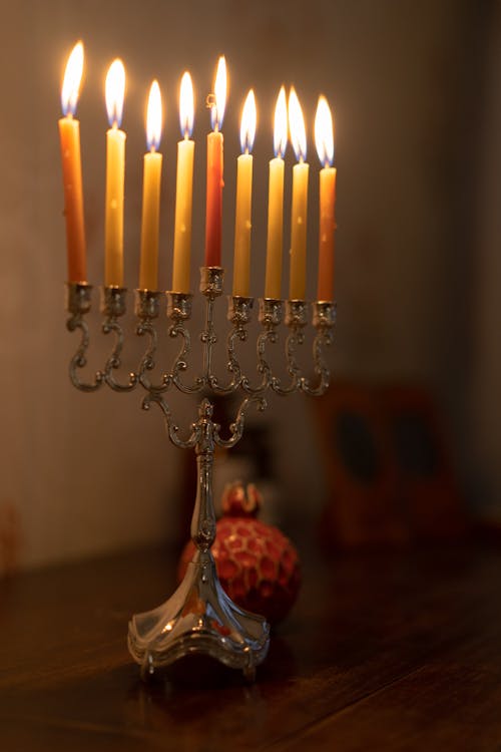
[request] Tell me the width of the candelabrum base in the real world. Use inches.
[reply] Maybe 2.4 inches.
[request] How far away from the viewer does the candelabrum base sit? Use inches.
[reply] It's roughly 27.2 inches from the lens.
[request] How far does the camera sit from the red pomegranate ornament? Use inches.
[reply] Estimated at 30.4 inches.
